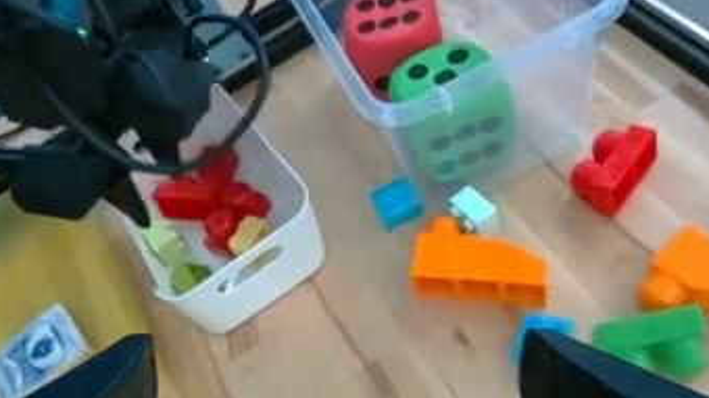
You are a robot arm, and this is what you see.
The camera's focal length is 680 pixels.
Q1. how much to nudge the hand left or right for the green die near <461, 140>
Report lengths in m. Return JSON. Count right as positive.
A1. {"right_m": 0.11}

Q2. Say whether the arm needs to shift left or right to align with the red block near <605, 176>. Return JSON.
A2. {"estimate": "right"}

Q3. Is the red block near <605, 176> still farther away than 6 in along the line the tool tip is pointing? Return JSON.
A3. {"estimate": true}

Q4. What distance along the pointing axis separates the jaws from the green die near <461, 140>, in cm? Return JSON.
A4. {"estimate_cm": 37}

